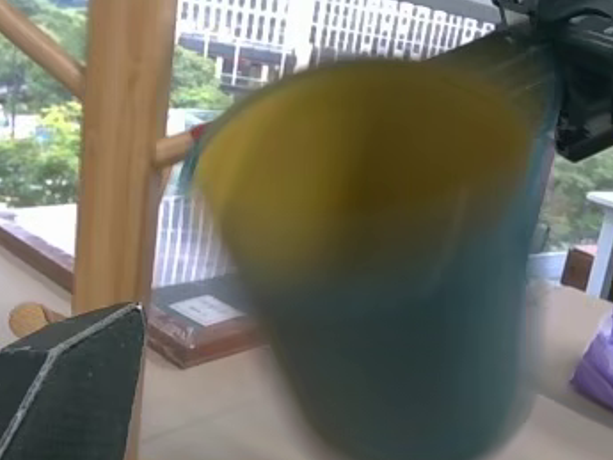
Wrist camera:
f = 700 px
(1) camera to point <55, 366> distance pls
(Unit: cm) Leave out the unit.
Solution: 7.2
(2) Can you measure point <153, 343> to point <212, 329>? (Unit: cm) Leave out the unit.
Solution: 3.9
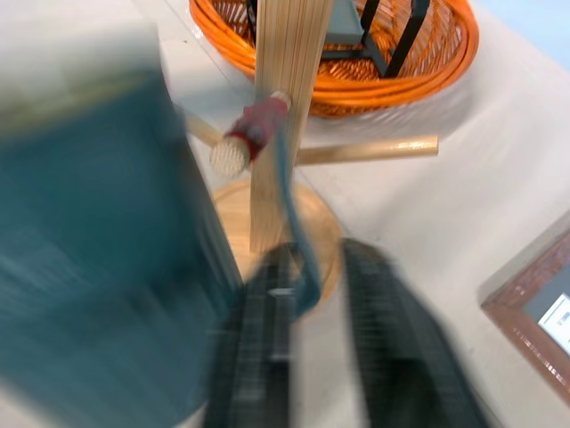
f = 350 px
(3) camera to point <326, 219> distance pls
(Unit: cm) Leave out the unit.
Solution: 27.0
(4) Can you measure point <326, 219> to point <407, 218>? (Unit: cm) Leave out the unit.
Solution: 7.2
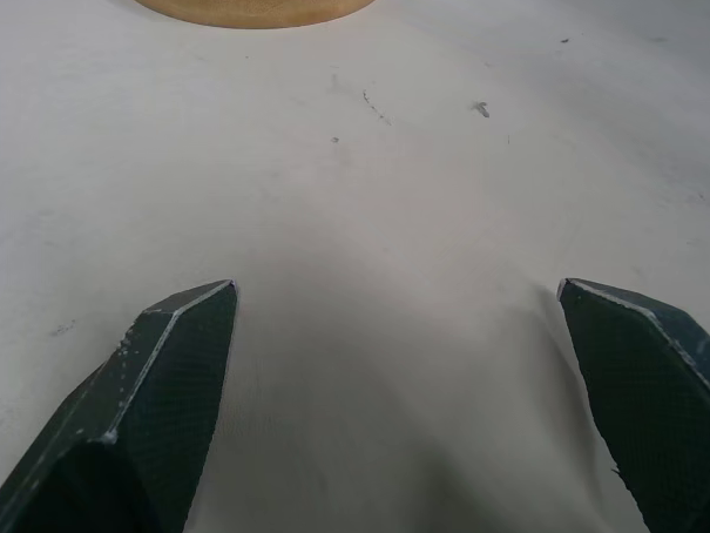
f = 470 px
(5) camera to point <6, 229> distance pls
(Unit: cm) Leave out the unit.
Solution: 11.4
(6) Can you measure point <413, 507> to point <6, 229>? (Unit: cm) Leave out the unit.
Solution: 11.5
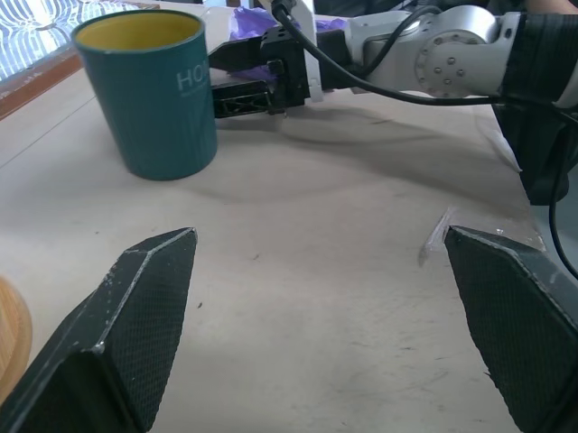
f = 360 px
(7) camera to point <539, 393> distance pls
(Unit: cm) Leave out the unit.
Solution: 6.3
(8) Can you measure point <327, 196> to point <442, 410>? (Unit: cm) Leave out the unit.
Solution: 13.8
